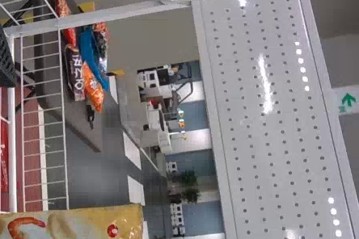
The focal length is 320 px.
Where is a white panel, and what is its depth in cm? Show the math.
Pixel: (278, 185)
Opposite edges: (220, 195), (349, 166)
Apparent span = √((349 - 220)² + (195 - 166)²) = 132 px
Real span ≈ 19.2 cm
Depth = focal length · real span / apparent span = 320 · 19.2 / 132 = 46.5 cm
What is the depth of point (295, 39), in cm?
49.4
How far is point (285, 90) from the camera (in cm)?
48.6
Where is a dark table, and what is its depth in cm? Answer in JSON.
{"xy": [85, 133], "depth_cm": 158.3}
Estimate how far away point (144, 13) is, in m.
0.557
